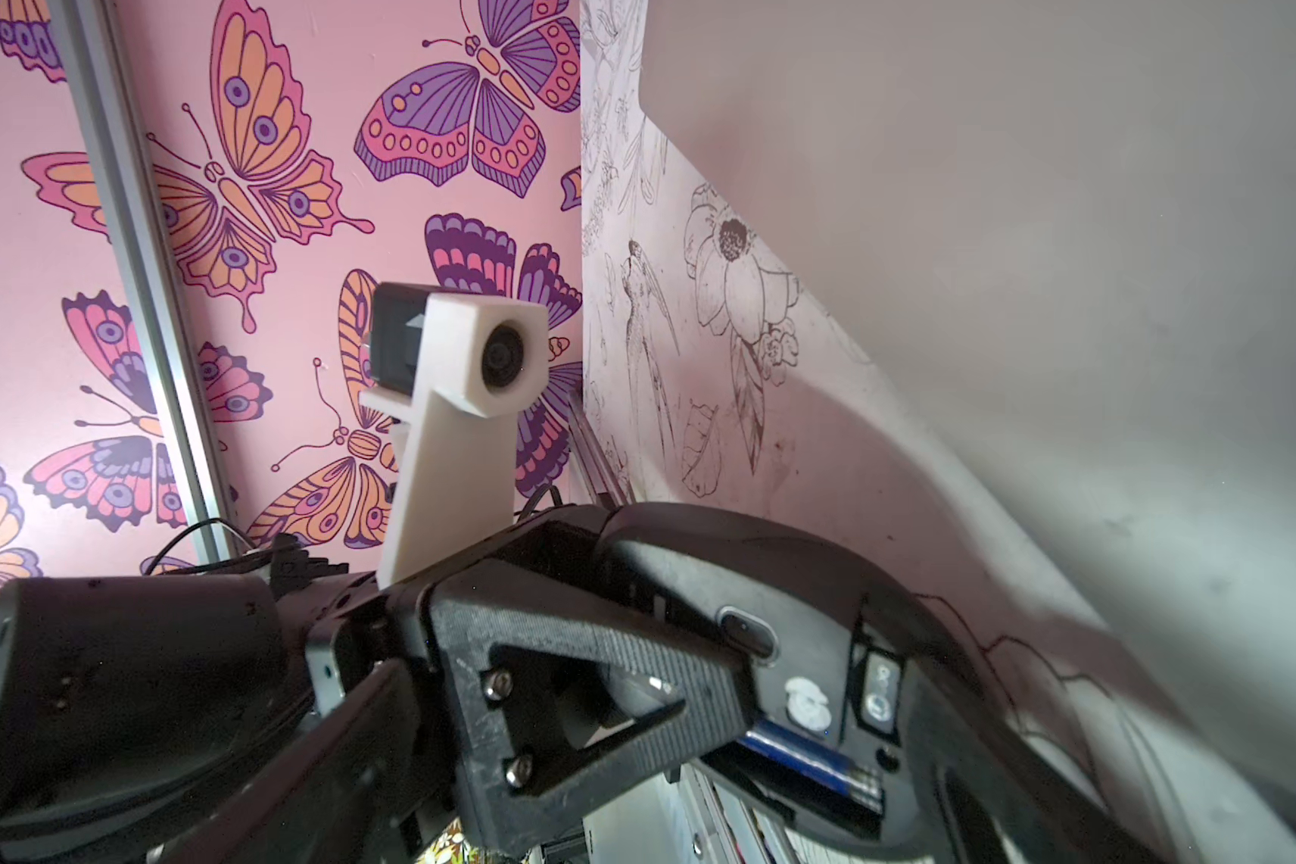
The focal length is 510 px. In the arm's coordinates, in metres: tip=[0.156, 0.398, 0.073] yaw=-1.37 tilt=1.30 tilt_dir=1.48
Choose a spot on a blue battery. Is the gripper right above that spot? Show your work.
Blue battery: pixel (804, 756)
Where the gripper would land: (805, 661)
Gap right in the picture ≈ -0.001 m
Gap up in the picture ≈ -0.022 m
Picture right, in the arm's axes = (cos(yaw), sin(yaw)) = (cos(-1.37), sin(-1.37)) = (0.199, -0.980)
Picture up, in the arm's axes = (-sin(yaw), cos(yaw)) = (0.980, 0.199)
Move = gap right × picture right + gap up × picture up = -0.001 × (0.199, -0.980) + (-0.022) × (0.980, 0.199) = (-0.022, -0.003) m
Goal = tip + move = (0.156, 0.398) + (-0.022, -0.003) = (0.134, 0.395) m
Length of the move = √((-0.022)² + (-0.003)²) = 0.022 m
Lined up (within 0.02 m)? 0.022 ≥ 0.02, so no
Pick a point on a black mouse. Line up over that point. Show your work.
Black mouse: pixel (804, 586)
Where the gripper would land: (805, 661)
Gap right in the picture ≈ -0.006 m
Gap up in the picture ≈ 0.011 m
Picture right, in the arm's axes = (cos(yaw), sin(yaw)) = (cos(-1.37), sin(-1.37)) = (0.199, -0.980)
Picture up, in the arm's axes = (-sin(yaw), cos(yaw)) = (0.980, 0.199)
Move = gap right × picture right + gap up × picture up = -0.006 × (0.199, -0.980) + 0.011 × (0.980, 0.199) = (0.010, 0.008) m
Goal = tip + move = (0.156, 0.398) + (0.010, 0.008) = (0.166, 0.406) m
Length of the move = √(0.010² + 0.008²) = 0.013 m
Lined up before the move (within 0.02 m)? 0.013 < 0.02, so yes
